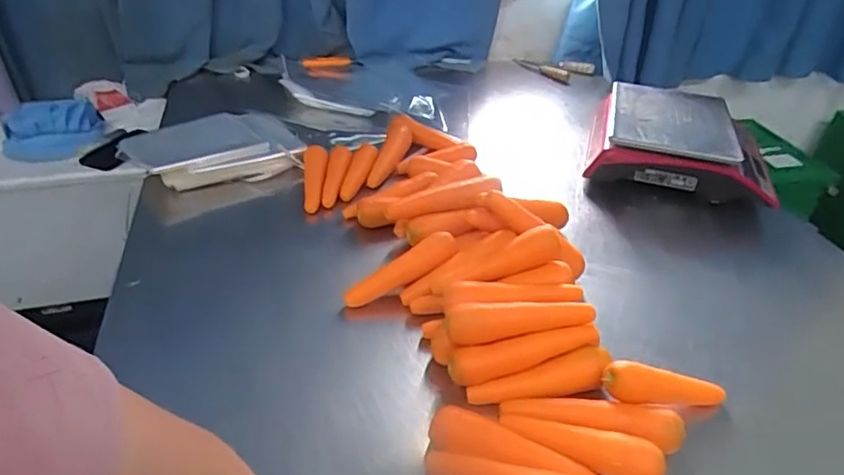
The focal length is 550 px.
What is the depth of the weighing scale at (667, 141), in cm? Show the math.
Opposite edges: (584, 165), (779, 201)
True span ≈ 38.7 cm
Span in pixels = √((779 - 584)² + (201 - 165)²) = 198 px
Depth = focal length × true span / span in pixels = 550 × 38.7 / 198 = 107.5 cm
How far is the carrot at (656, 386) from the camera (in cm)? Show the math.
Opposite edges: (603, 372), (722, 402)
True span ≈ 13.7 cm
Span in pixels = √((722 - 603)² + (402 - 372)²) = 123 px
Depth = focal length × true span / span in pixels = 550 × 13.7 / 123 = 61.3 cm
